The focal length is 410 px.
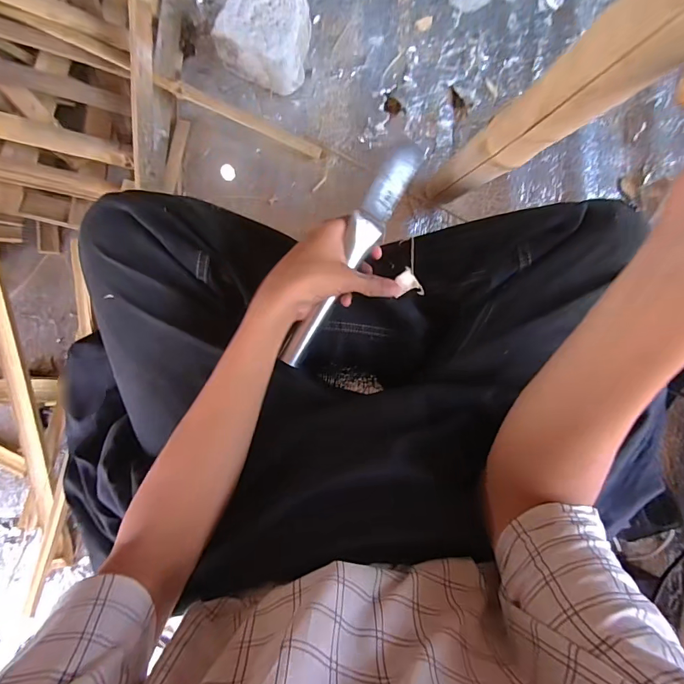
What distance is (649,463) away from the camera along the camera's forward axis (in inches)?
15.96

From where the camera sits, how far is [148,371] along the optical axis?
16.52 inches

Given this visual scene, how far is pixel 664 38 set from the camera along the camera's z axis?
198 mm

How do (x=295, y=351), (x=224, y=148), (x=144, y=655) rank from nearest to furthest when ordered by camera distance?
(x=144, y=655) < (x=295, y=351) < (x=224, y=148)

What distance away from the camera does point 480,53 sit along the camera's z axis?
25.39 inches

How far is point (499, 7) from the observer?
25.63 inches

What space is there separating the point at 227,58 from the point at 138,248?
0.426m

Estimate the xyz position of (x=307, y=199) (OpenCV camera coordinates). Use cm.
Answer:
(-5.4, -22.2, 63.4)

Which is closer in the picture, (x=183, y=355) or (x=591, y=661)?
(x=591, y=661)

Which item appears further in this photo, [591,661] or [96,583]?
[96,583]

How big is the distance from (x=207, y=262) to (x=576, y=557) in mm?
410

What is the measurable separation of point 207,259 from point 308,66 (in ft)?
1.479

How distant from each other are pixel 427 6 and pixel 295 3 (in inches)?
8.88

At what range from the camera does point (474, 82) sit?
64.0 centimetres

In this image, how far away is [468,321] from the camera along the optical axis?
456 millimetres

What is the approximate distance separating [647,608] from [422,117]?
646 mm

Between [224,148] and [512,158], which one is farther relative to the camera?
[224,148]

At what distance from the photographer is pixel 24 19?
0.587 meters

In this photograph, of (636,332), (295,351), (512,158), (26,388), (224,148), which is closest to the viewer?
(636,332)

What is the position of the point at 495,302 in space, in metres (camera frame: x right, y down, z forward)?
(0.169, -0.043, 0.449)

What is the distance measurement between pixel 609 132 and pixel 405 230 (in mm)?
333

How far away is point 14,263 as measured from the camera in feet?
2.111

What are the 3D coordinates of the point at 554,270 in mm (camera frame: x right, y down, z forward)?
(218, -74, 419)
